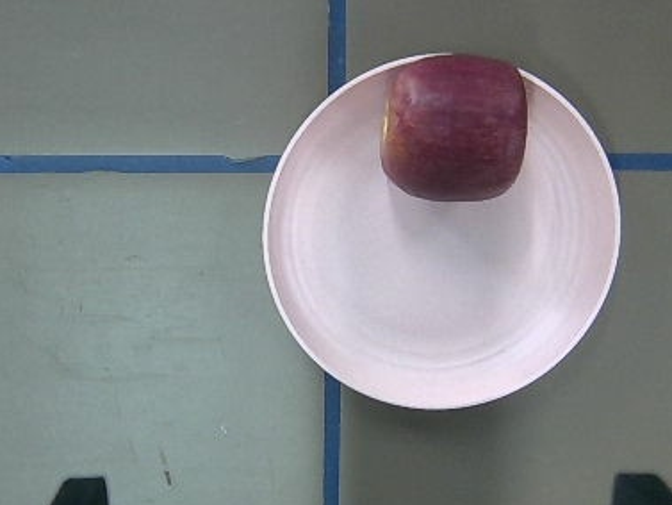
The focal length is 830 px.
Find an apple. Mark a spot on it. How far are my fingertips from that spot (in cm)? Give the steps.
Where the fingertips would meet: at (358, 497), depth ≈ 15.9 cm
Apple: at (455, 120), depth ≈ 39.4 cm
Ahead = object depth - fingertip depth = 39.4 - 15.9 = 23.5 cm
Right of the fingertips ≈ 6.3 cm
Down from the fingertips ≈ -12.1 cm
Straight-line distance = √(ahead² + right² + down²) = √(23.5² + 6.3² + (-12.1)²) = 27.2 cm
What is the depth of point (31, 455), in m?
0.516
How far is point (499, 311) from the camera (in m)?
0.486
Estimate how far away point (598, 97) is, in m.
0.469
